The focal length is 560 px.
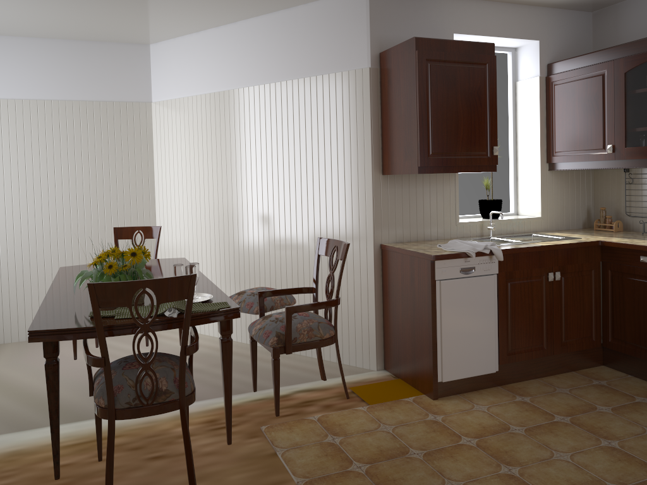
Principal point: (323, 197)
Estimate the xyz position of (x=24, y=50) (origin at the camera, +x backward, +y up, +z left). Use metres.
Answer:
(-4.49, 1.18, 2.40)

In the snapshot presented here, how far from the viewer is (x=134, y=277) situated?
2284 millimetres

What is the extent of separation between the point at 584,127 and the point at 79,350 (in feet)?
13.1

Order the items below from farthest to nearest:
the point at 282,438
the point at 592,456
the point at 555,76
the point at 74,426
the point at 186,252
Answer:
the point at 186,252 > the point at 555,76 > the point at 74,426 > the point at 282,438 > the point at 592,456

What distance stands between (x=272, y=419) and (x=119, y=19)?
299cm

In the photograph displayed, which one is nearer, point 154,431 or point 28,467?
point 28,467

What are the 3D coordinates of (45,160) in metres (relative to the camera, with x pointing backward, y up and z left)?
(-4.55, 0.30, 2.27)

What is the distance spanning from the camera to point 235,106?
13.9 ft

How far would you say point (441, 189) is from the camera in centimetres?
376

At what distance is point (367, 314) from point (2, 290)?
297 centimetres

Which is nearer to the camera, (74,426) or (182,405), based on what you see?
(182,405)

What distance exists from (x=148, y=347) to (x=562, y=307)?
9.70 feet

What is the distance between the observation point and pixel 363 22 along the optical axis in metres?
3.56

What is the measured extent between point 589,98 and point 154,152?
135 inches

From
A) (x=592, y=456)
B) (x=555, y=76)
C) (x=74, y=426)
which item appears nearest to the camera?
(x=592, y=456)

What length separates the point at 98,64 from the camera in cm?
469

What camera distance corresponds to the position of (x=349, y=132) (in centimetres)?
365

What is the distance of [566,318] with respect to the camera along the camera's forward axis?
3428mm

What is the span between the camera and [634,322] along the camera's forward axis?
3.32 meters

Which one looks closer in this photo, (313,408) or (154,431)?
(154,431)

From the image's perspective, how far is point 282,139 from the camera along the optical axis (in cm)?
399

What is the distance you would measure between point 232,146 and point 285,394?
1914 mm

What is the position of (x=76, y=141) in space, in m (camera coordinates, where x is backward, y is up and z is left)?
(-4.63, 0.47, 2.05)
